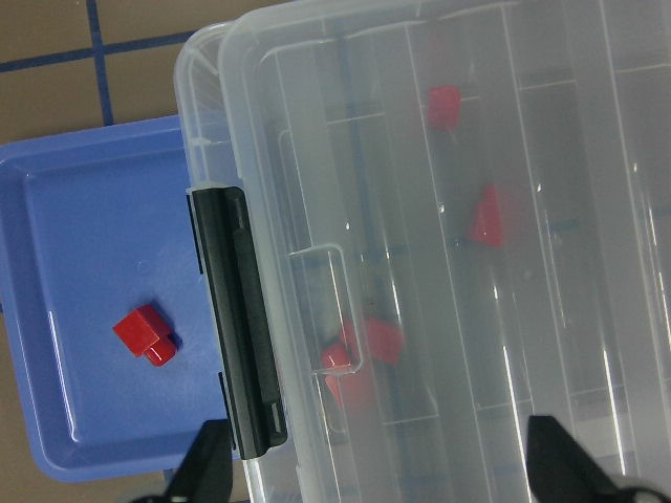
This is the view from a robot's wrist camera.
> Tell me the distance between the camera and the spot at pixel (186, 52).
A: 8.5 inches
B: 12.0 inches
B: 12.0 inches
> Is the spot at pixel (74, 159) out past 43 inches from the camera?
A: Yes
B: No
B: No
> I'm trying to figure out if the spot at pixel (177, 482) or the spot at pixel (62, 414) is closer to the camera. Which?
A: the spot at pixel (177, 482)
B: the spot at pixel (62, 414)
A: the spot at pixel (177, 482)
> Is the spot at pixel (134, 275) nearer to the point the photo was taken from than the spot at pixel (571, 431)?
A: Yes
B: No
B: No
